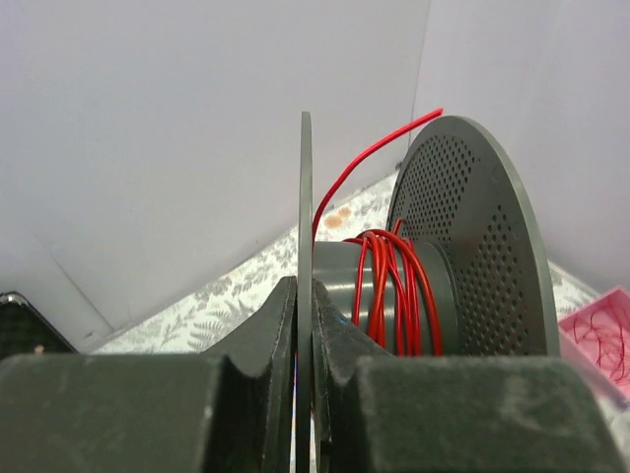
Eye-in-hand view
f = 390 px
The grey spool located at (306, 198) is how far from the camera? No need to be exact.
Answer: 12 centimetres
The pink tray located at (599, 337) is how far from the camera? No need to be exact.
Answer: 67 centimetres
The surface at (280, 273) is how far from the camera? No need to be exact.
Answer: 80 centimetres
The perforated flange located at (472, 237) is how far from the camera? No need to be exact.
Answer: 15 centimetres
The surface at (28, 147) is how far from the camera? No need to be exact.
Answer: 47 centimetres
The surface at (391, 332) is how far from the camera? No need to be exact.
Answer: 16 centimetres
